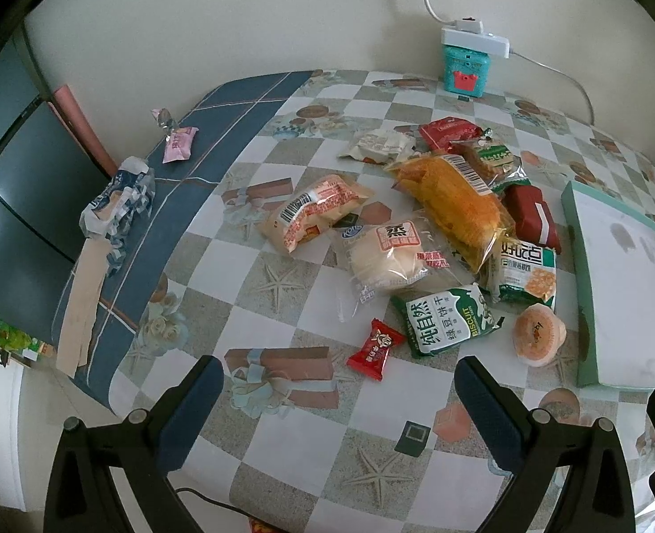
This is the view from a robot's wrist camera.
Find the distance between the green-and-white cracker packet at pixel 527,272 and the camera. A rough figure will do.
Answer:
Approx. 18 centimetres.
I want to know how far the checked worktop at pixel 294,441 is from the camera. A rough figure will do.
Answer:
Approx. 17 centimetres.
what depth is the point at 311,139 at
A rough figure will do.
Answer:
Approx. 34 centimetres.
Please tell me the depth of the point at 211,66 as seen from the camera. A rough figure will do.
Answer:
Approx. 52 centimetres.
